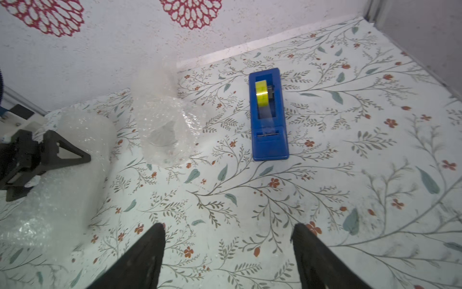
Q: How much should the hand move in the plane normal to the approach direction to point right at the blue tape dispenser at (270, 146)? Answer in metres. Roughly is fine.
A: 0.06 to the right / 0.03 down
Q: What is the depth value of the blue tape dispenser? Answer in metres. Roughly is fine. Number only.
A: 0.25
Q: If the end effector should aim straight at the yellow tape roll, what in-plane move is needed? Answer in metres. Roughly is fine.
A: 0.05 to the right / 0.05 up
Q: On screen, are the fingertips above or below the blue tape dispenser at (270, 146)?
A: below
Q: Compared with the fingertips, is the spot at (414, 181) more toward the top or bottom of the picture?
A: top
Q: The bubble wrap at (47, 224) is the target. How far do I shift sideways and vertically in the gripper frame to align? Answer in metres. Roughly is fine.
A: 0.30 to the left / 0.14 down
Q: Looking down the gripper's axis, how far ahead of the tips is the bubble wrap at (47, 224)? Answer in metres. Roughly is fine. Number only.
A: 0.12
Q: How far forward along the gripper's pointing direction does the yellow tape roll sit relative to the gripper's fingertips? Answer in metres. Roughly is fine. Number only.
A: 0.22
